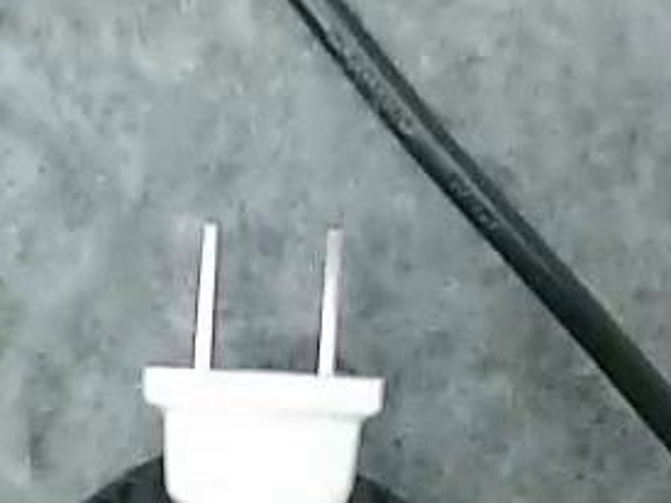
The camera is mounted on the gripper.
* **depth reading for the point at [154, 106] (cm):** 13.4
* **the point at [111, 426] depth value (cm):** 13.0
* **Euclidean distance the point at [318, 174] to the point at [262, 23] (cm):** 2.0
